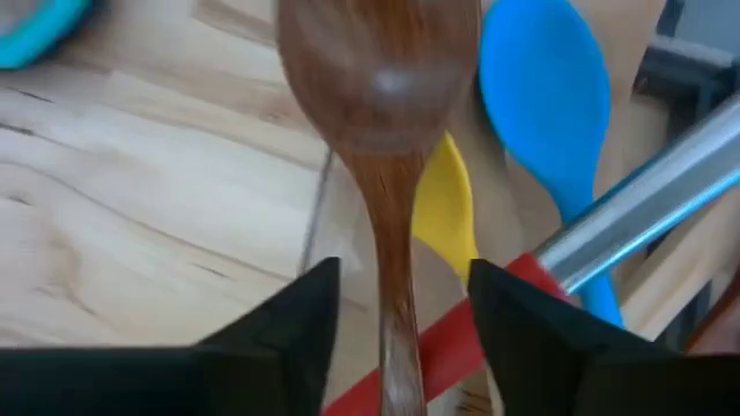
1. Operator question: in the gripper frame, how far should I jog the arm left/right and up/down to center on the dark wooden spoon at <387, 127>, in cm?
It's 1 cm to the left and 4 cm up.
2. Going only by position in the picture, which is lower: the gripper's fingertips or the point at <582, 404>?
In the picture, the point at <582, 404> appears lower than the gripper's fingertips.
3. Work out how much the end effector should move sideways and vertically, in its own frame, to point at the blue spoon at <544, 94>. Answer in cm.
To center the blue spoon at <544, 94> on the tool axis, the gripper moves 5 cm to the right and 5 cm up.
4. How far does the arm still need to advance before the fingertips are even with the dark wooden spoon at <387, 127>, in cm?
2 cm.
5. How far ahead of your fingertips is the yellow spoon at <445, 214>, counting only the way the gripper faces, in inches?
That'd be 1 in.
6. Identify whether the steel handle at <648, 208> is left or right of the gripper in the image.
Going by the photo, right.
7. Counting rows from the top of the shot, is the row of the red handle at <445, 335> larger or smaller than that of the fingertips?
The row number is larger for the red handle at <445, 335>.
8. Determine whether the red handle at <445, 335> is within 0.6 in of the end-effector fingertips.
No.
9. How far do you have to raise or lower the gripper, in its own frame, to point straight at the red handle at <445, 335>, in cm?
The gripper's vertical error to the red handle at <445, 335>, expressed in its own frame, is 3 cm down.
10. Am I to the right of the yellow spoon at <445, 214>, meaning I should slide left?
No.
